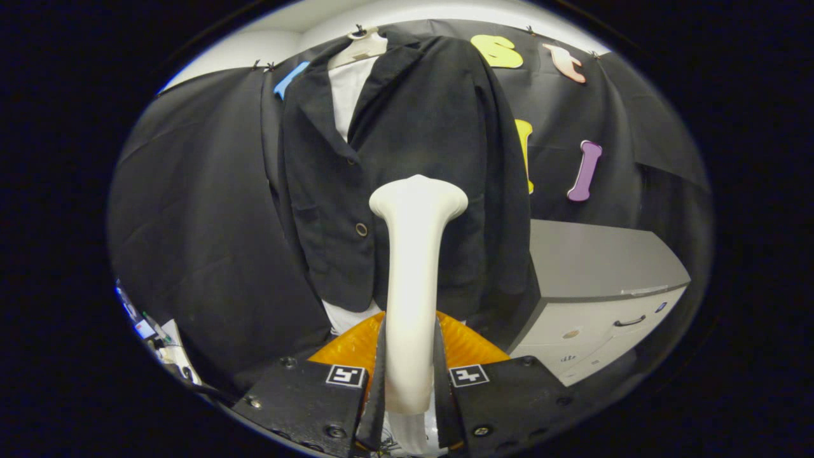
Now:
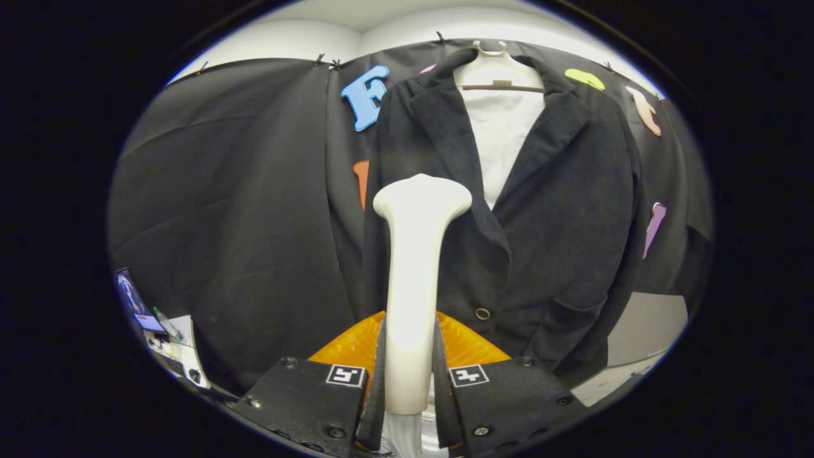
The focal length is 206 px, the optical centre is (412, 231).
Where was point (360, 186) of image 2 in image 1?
hidden
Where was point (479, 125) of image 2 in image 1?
[337, 90]
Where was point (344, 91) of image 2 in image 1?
[276, 89]
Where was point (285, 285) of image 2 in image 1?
[245, 270]
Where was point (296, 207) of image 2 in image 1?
[243, 197]
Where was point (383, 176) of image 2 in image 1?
[283, 146]
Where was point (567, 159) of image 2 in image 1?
[398, 92]
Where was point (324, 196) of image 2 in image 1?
[265, 184]
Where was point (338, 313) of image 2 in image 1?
[299, 293]
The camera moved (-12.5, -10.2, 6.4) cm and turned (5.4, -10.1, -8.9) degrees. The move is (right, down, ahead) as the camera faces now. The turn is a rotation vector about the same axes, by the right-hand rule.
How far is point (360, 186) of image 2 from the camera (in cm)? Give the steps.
In image 1: hidden, so can't triangulate
Estimated depth: about 79.9 cm
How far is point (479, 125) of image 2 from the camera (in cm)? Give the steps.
In image 1: (337, 90)
Lens distortion: too large to triangulate
Estimated depth: about 21.8 cm
